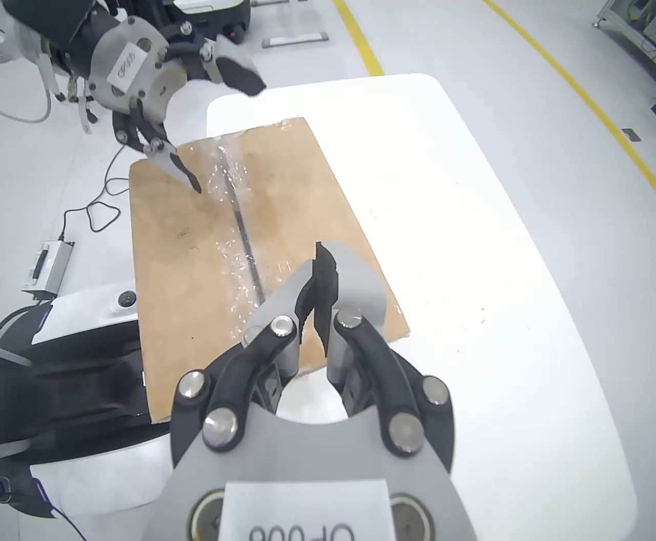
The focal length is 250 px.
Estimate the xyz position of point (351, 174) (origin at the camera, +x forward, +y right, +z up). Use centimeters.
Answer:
(49.3, 7.3, 17.8)

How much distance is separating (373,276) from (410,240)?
14.60 inches

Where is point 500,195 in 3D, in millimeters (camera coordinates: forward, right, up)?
(463, 371, 135)

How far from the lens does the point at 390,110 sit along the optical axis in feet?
1.833

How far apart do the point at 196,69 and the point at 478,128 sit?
5.546 ft

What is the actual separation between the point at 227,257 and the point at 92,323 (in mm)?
663

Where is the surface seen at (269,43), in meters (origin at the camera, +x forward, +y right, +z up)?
(1.687, -0.314, 1.585)

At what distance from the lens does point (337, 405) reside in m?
0.343

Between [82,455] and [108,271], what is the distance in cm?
79.2

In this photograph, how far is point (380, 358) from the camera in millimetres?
72

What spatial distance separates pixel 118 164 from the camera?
51.93 inches

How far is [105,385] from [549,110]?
8.516ft

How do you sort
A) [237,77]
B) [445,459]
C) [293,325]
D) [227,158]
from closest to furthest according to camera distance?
1. [445,459]
2. [293,325]
3. [237,77]
4. [227,158]

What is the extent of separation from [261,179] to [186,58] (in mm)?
126

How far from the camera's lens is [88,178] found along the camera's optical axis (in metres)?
1.290

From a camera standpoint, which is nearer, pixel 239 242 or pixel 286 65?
pixel 239 242

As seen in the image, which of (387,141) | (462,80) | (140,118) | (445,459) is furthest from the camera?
(462,80)

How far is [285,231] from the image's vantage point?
259mm

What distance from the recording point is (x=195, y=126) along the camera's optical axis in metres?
1.438

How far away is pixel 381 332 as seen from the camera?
9.2 cm

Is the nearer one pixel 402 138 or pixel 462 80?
pixel 402 138

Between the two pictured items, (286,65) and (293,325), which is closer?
(293,325)

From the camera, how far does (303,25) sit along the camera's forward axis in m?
1.807
